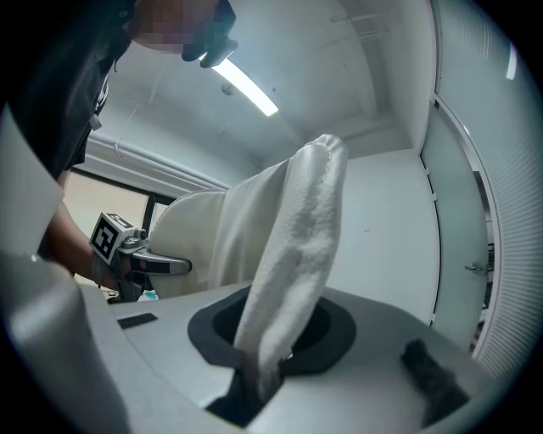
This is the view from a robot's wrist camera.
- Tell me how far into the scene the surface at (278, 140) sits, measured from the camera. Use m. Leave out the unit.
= 2.6
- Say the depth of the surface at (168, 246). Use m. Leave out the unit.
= 0.2
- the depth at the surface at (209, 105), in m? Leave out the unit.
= 1.8
